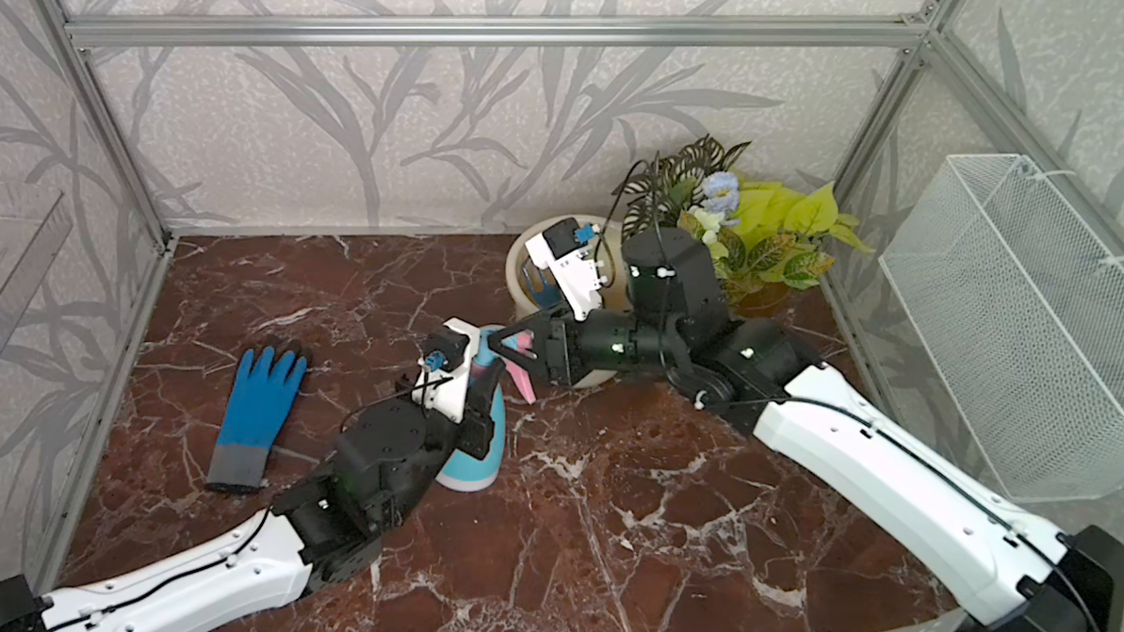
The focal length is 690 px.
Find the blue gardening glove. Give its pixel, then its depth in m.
(265, 390), 1.009 m
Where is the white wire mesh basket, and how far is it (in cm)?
(1071, 394), 62.2 cm
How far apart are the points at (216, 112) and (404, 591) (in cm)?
76.0
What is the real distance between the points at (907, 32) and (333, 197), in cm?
90.0
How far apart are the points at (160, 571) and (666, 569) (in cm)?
61.9
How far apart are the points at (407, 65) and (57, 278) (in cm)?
58.9
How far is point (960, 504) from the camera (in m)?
0.44
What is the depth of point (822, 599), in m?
0.84
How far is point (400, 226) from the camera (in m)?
1.27
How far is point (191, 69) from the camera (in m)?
1.03
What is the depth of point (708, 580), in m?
0.86
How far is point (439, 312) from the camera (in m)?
1.13
